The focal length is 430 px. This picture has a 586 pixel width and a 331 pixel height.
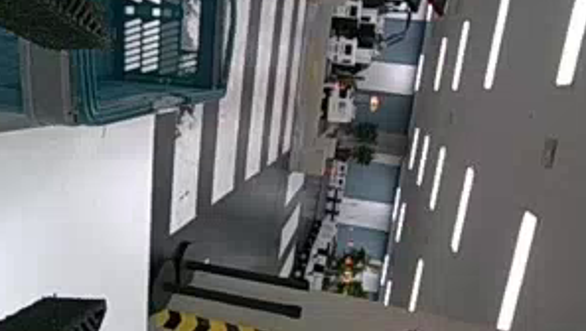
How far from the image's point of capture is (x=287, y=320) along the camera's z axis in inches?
109.50

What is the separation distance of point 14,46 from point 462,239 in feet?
21.418

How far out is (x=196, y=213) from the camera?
3062 millimetres

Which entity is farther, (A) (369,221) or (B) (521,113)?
(A) (369,221)

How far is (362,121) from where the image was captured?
12.044 meters

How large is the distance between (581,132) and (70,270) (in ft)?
12.481

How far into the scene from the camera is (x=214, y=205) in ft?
11.297

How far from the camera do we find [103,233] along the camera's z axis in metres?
0.590

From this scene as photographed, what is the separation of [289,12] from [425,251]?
216.00 inches

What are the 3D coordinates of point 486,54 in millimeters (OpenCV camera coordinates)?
(2839, -1644, 6500)

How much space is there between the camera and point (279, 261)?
7.310 metres

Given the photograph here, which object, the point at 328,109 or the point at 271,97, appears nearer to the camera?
the point at 271,97

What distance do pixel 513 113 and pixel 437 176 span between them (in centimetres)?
373.0

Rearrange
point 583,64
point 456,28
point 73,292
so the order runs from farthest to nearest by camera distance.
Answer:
point 456,28, point 583,64, point 73,292

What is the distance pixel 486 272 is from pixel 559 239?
1629 millimetres

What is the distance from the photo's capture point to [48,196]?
0.471 meters

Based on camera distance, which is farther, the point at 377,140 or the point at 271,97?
the point at 377,140

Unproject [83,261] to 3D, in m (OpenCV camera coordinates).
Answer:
(-0.279, 0.128, 0.550)

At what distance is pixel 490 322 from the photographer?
4.594 m

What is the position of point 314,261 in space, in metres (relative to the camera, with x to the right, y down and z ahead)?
(0.500, 2.279, 10.183)

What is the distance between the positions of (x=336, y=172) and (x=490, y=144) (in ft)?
22.285

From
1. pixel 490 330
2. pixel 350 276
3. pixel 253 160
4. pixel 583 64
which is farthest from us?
pixel 350 276

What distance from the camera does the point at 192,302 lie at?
2756mm
